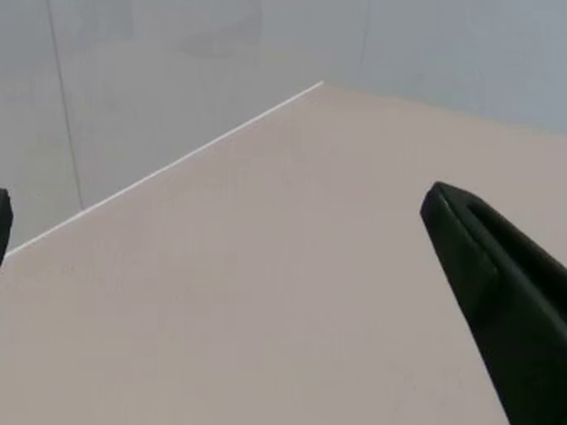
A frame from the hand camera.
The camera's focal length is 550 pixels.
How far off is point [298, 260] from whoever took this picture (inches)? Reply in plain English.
The camera is separated from point [298, 260] by 25.6 inches.
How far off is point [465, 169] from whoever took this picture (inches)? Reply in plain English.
The camera is separated from point [465, 169] by 35.3 inches.
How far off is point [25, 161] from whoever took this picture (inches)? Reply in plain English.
The camera is separated from point [25, 161] by 22.8 inches.
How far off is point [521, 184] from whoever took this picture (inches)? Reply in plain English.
The camera is separated from point [521, 184] by 34.3 inches.
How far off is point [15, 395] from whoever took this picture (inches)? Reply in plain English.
The camera is separated from point [15, 395] by 17.3 inches.
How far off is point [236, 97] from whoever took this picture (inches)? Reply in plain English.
The camera is separated from point [236, 97] by 36.3 inches.
